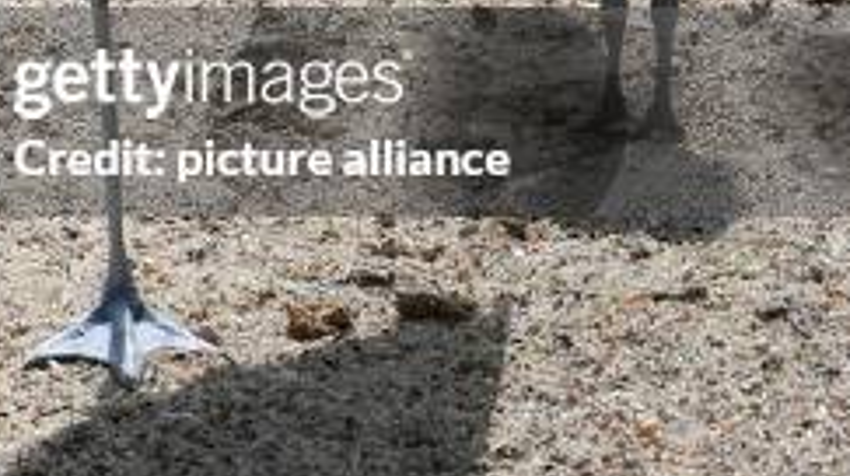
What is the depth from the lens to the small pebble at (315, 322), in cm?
952.3
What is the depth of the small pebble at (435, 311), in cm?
953.9
